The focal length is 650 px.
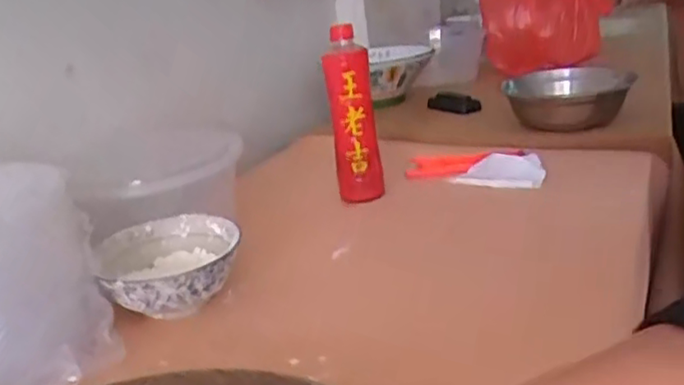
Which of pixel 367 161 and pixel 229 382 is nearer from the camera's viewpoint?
pixel 229 382

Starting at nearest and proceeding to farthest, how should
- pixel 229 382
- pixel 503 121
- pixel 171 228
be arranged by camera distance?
pixel 229 382, pixel 171 228, pixel 503 121

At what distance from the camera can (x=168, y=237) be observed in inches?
27.95

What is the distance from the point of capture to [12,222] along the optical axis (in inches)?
19.88

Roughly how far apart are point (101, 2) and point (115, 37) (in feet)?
0.20

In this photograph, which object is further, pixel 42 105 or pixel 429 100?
pixel 429 100

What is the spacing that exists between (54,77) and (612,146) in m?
0.78

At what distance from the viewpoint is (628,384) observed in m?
0.21

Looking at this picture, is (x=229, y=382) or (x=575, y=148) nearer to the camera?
(x=229, y=382)

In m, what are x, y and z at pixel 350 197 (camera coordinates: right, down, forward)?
(0.012, 0.006, 0.880)

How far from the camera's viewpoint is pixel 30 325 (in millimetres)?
505

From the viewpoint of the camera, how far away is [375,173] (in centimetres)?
86.2

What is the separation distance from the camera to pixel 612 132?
3.191 ft

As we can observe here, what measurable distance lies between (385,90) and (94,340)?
914 mm

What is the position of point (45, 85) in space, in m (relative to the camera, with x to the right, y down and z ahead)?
(-0.379, -0.136, 0.827)

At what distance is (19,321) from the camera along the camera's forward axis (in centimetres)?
49.9

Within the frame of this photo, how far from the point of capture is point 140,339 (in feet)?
1.91

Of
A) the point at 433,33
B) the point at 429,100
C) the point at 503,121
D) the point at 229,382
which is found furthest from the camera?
the point at 433,33

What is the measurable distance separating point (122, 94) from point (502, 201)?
53.8 cm

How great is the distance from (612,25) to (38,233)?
4.945 feet

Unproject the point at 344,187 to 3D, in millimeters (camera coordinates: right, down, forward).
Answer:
(4, -7, 887)

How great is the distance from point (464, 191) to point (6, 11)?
0.60 metres

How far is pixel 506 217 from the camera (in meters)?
0.85
